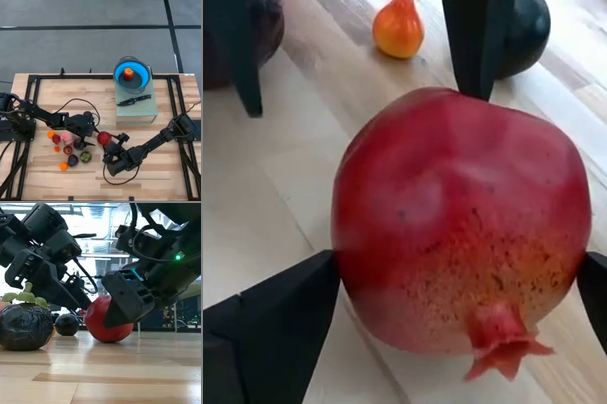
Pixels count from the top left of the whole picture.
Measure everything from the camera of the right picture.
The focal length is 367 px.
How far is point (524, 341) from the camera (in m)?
0.080
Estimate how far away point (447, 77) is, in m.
0.231
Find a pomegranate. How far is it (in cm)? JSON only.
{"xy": [458, 219], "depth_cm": 7.9}
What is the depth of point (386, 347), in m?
0.127
